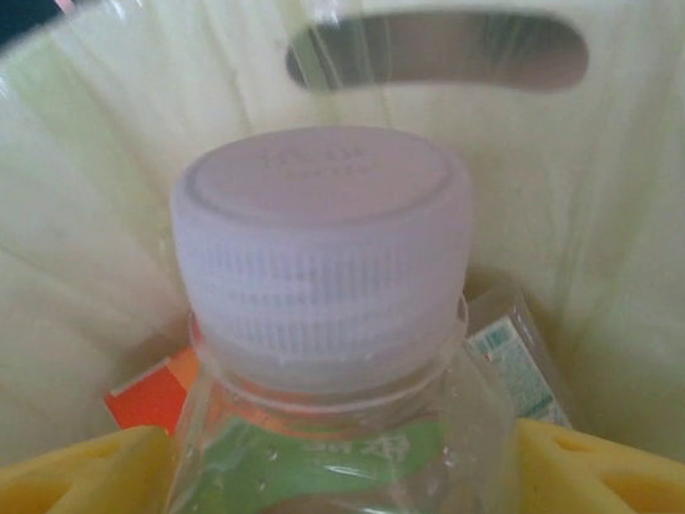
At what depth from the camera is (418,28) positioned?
0.15 metres

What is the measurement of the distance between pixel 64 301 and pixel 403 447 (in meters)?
0.13

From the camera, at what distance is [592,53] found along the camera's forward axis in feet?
0.45

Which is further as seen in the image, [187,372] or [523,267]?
[523,267]

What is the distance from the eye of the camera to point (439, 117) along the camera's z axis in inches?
6.80

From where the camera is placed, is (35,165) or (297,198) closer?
(297,198)

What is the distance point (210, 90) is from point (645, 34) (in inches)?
4.70

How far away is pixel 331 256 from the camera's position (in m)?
0.07

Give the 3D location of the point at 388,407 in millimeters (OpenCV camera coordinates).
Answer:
(7, 24, 78)

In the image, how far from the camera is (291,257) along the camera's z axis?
0.07 meters

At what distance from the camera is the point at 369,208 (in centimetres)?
7.1

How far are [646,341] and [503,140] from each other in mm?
94

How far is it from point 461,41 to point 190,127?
0.09 meters

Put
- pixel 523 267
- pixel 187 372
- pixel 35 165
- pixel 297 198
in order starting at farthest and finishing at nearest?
pixel 523 267 → pixel 187 372 → pixel 35 165 → pixel 297 198

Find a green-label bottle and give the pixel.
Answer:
(323,251)

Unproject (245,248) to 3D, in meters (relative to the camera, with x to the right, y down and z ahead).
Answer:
(-0.013, -0.001, 0.066)

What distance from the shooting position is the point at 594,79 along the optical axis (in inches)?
5.56

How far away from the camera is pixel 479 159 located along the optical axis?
183mm
